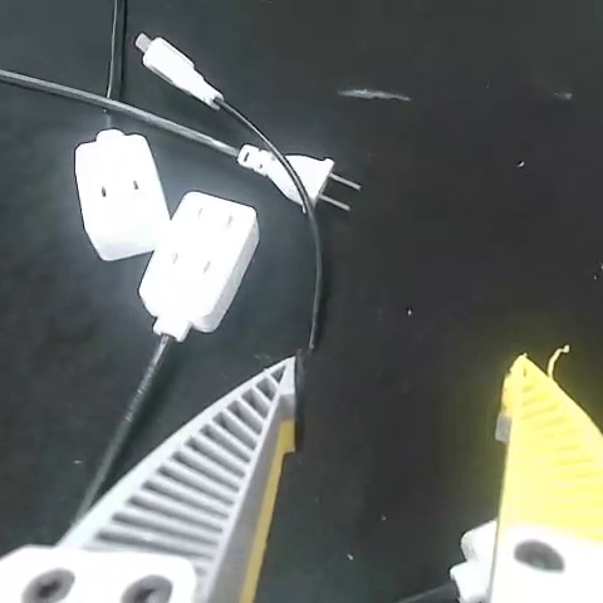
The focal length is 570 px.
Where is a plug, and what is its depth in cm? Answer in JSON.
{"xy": [201, 258], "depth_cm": 20.6}
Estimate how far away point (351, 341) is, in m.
0.218
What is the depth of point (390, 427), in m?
0.204
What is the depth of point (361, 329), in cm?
22.1
